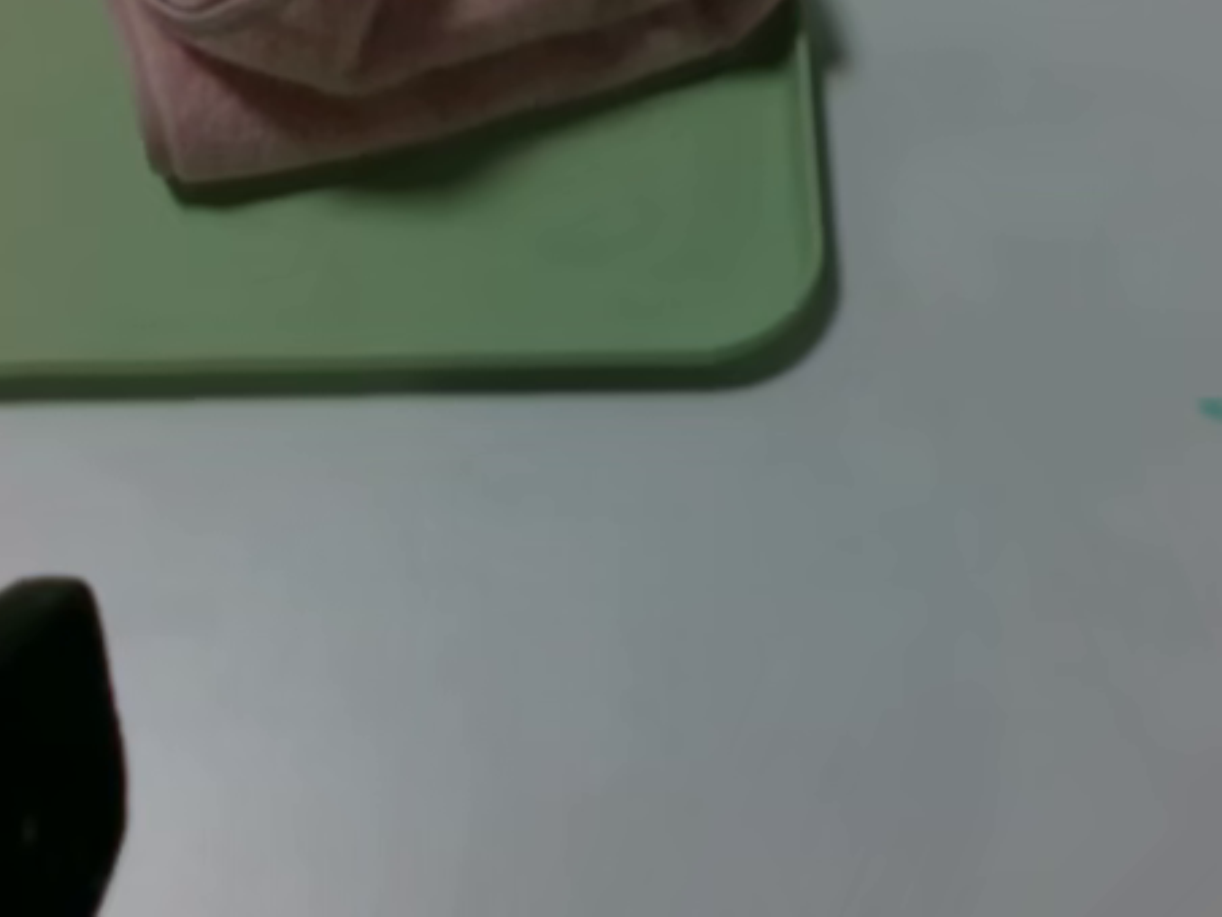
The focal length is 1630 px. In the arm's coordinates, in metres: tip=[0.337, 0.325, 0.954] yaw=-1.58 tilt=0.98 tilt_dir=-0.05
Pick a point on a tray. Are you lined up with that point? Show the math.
Tray: pixel (393, 271)
Where the gripper would land if lowered straight down: below the picture
Offset right in the picture ≈ -0.076 m
Offset up in the picture ≈ 0.195 m
Picture right, in the arm's axes = (cos(yaw), sin(yaw)) = (cos(-1.58), sin(-1.58)) = (-0.009, -1.000)
Picture up, in the arm's axes = (-sin(yaw), cos(yaw)) = (1.000, -0.009)
Move = offset right * picture right + offset up * picture up = -0.076 * (-0.009, -1.000) + 0.195 * (1.000, -0.009) = (0.196, 0.074) m
Target = tip + move = (0.337, 0.325) + (0.196, 0.074) = (0.533, 0.399) m
Distance to move = sqrt(0.196^2 + 0.074^2) = 0.210 m
Lined up (within 0.02 m)? 0.210 >= 0.02, so no
